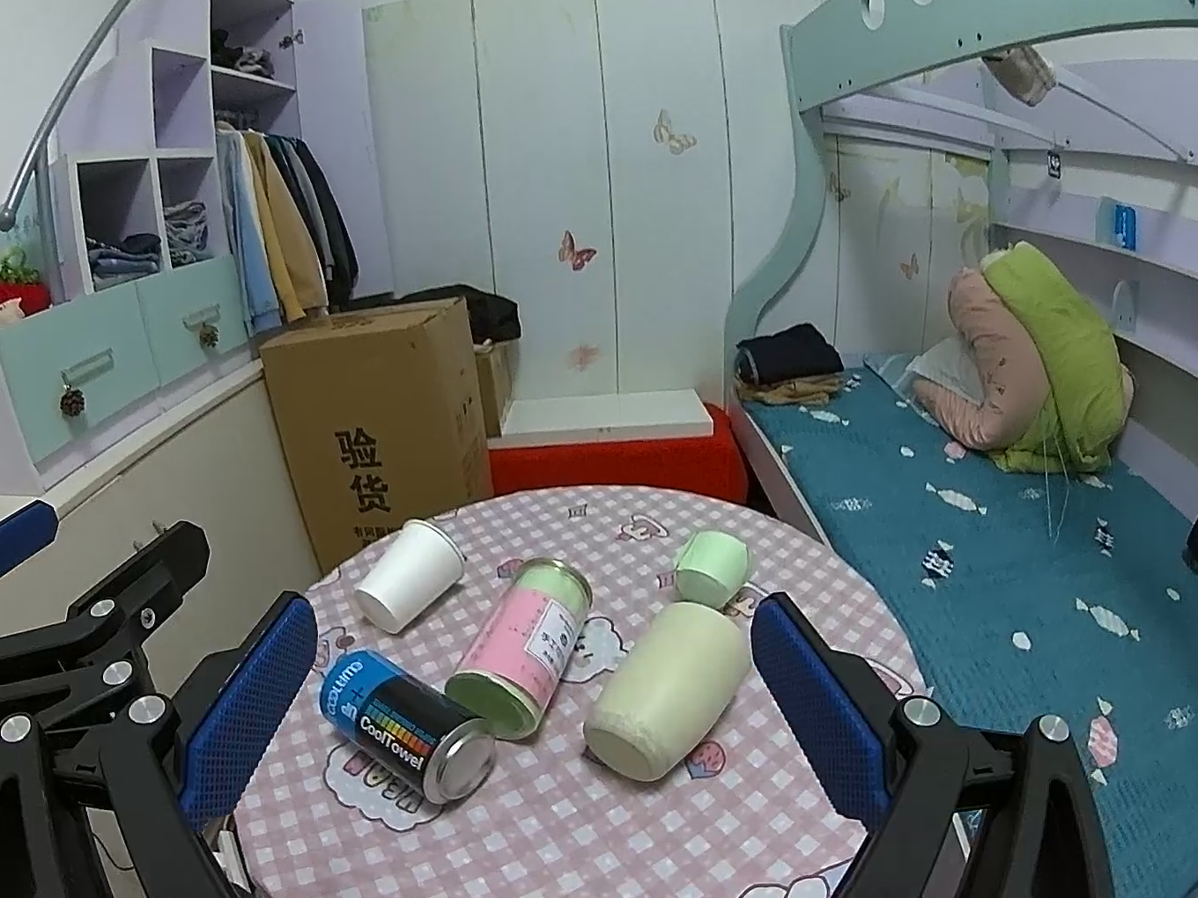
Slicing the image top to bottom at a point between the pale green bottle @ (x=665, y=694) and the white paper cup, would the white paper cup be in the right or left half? left
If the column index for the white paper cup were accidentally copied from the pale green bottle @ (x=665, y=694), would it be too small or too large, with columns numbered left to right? too large
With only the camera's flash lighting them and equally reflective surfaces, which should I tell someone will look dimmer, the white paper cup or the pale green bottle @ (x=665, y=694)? the white paper cup
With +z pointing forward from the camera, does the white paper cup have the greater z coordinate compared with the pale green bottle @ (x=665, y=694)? yes
